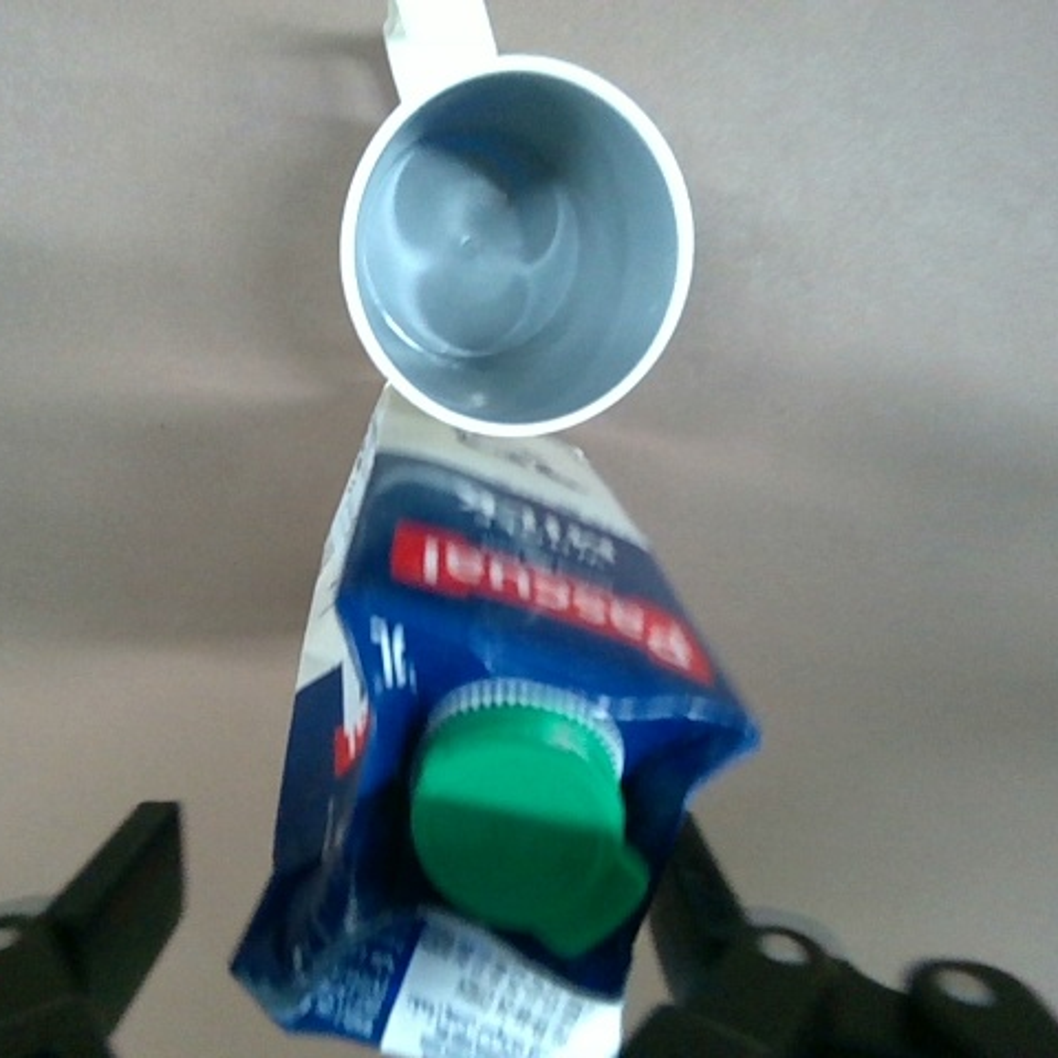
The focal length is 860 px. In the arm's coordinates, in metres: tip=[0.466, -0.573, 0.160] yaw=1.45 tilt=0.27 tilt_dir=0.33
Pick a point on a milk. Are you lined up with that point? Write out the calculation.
Milk: at (508, 728)
Spot straight below the gripper: (416, 861)
Error right in the image ≈ 0.012 m
Error up in the image ≈ 0.050 m
Image right, in the arm's axes = (cos(yaw), sin(yaw)) = (cos(1.45), sin(1.45)) = (0.121, 0.993)
Image up, in the arm's axes = (-sin(yaw), cos(yaw)) = (-0.993, 0.121)
Move = error right × image right + error up × image up = 0.012 × (0.121, 0.993) + 0.050 × (-0.993, 0.121) = (-0.048, 0.018) m
Goal = tip + move = (0.466, -0.573) + (-0.048, 0.018) = (0.418, -0.555) m
Length of the move = √((-0.048)² + 0.018²) = 0.051 m
Lined up (within 0.02 m)? 0.051 ≥ 0.02, so no
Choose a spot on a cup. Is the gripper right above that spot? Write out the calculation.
Cup: at (519, 243)
Spot straight below the gripper: (416, 861)
Error right in the image ≈ 0.047 m
Error up in the image ≈ 0.112 m
Image right, in the arm's axes = (cos(yaw), sin(yaw)) = (cos(1.45), sin(1.45)) = (0.121, 0.993)
Image up, in the arm's axes = (-sin(yaw), cos(yaw)) = (-0.993, 0.121)
Move = error right × image right + error up × image up = 0.047 × (0.121, 0.993) + 0.112 × (-0.993, 0.121) = (-0.106, 0.060) m
Goal = tip + move = (0.466, -0.573) + (-0.106, 0.060) = (0.360, -0.513) m
Length of the move = √((-0.106)² + 0.060²) = 0.122 m
Lined up (within 0.02 m)? 0.122 ≥ 0.02, so no
